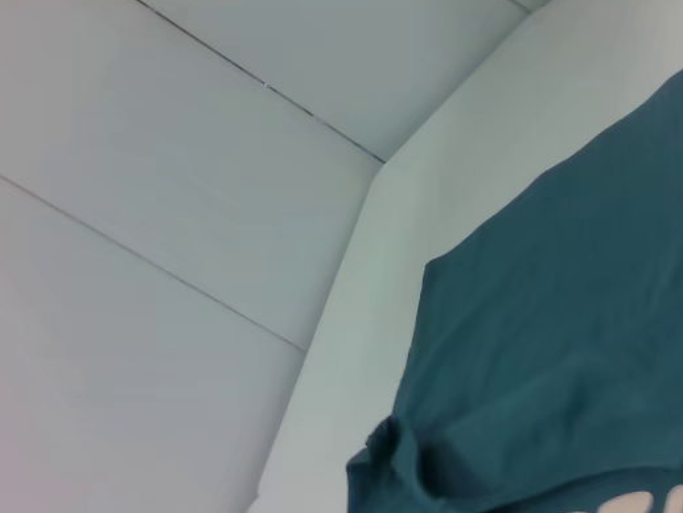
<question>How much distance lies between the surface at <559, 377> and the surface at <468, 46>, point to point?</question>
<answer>Approximately 70.6 centimeters.</answer>
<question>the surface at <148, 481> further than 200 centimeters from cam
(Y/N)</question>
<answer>N</answer>
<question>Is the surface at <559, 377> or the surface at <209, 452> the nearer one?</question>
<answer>Closer: the surface at <559, 377></answer>
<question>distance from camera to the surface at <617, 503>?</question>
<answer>Depth: 41.6 centimeters.</answer>
